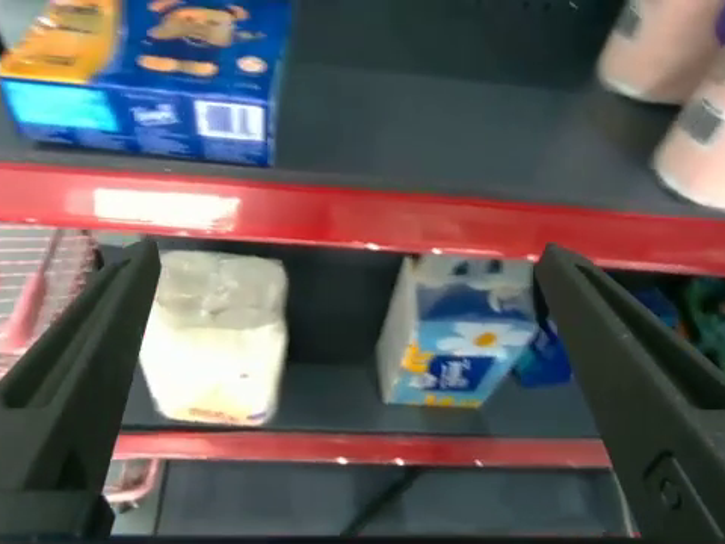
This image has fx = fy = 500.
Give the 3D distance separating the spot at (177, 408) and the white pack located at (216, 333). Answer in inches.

Around 6.8 in.

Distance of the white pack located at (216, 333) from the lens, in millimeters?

Around 535 mm.

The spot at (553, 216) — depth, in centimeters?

Around 35.5 cm.

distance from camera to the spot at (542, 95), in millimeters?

Around 435 mm.

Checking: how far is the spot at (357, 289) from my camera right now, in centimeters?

Around 69.6 cm.

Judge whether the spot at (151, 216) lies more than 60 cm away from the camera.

No.

